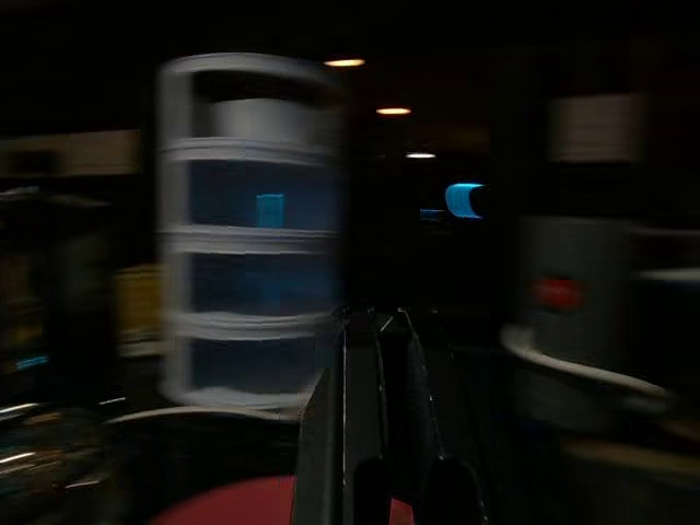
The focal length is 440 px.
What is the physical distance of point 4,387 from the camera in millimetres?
557

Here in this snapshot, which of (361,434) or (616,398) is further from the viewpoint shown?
(616,398)

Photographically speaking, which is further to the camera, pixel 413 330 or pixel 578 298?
pixel 578 298

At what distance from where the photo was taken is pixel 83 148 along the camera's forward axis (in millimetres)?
842

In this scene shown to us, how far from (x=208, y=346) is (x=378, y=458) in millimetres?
485

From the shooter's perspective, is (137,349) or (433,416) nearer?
(433,416)

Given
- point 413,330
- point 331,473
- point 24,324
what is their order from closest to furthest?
point 331,473
point 413,330
point 24,324

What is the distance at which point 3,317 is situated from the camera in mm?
587

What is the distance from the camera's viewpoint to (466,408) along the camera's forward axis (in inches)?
2.72

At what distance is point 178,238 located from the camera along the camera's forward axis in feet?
1.672

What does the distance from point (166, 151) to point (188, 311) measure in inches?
7.47

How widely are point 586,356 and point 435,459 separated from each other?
0.488 meters

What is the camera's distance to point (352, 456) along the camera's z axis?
0.062 meters

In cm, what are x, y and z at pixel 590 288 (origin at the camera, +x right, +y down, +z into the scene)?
(26.2, 4.4, 47.0)

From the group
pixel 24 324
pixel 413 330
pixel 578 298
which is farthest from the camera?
pixel 24 324

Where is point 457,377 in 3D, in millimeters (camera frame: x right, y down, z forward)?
(19, 22, 74)

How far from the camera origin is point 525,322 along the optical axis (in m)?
0.503

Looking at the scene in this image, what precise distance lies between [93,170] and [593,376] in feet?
2.886

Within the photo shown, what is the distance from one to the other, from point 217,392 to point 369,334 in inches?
19.29

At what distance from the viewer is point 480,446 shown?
0.208 ft

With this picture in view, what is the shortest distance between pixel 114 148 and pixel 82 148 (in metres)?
0.076

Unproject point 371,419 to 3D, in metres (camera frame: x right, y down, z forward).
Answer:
(0.004, 0.027, 0.068)

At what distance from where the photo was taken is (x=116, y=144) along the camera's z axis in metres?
0.821
